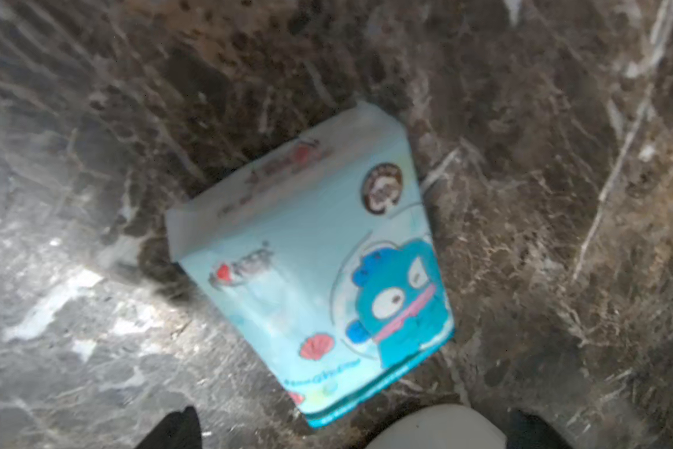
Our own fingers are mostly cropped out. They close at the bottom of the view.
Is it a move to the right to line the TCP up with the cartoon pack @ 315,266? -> nope
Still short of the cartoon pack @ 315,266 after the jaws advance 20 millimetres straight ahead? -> nope
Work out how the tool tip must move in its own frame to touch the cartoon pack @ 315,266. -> 10 millimetres left, 40 millimetres up, 9 millimetres forward
